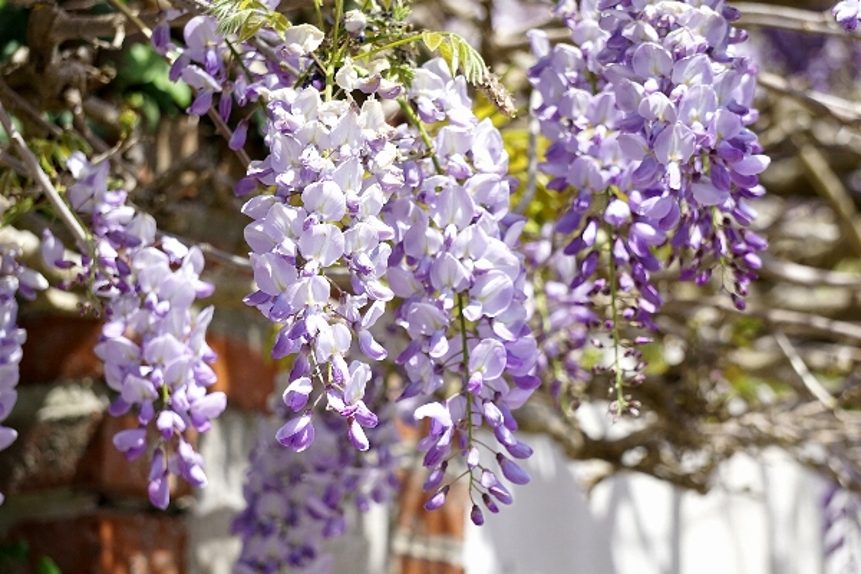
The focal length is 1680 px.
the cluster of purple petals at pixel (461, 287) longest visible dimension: 235mm
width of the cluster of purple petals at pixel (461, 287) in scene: 64mm
